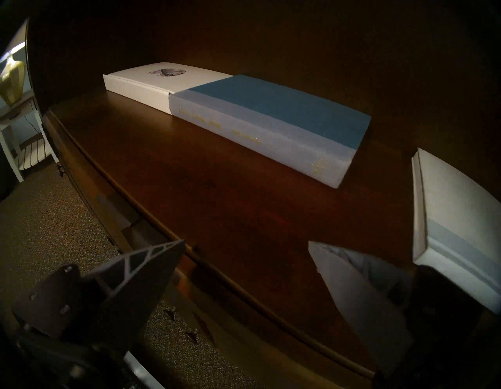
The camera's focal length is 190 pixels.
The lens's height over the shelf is 11.5 cm.
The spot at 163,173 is 0.0 cm above the shelf.
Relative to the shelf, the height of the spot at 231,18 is 12.0 cm.
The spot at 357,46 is 10.8 cm above the shelf.
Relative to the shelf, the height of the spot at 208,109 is 2.9 cm.
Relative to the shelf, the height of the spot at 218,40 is 8.2 cm.
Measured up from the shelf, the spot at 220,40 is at 8.2 cm.
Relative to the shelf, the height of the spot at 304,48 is 8.9 cm.
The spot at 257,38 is 9.2 cm above the shelf.
